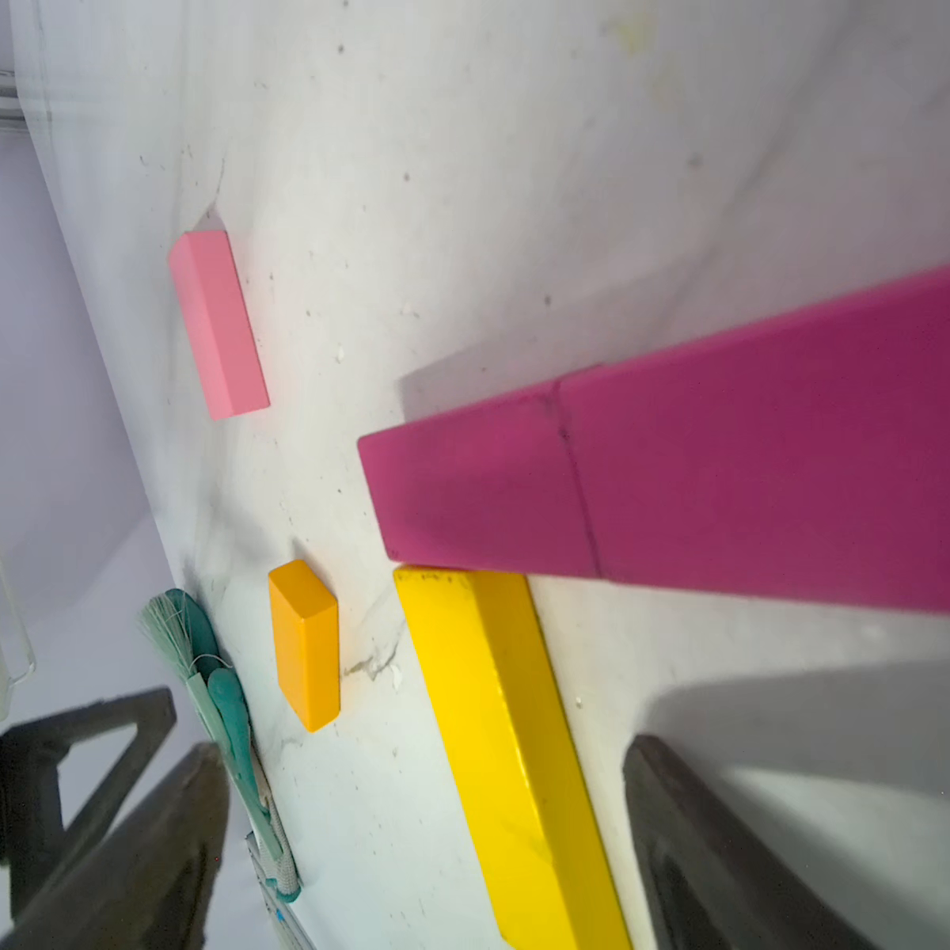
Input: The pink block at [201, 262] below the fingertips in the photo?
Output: No.
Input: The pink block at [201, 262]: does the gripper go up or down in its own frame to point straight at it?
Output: Up.
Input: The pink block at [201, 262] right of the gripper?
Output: No.
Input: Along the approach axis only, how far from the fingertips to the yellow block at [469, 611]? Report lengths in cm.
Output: ~2.3 cm.
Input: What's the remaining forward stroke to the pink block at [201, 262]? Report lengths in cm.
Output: ~13.4 cm.
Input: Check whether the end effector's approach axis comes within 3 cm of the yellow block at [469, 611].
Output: Yes.
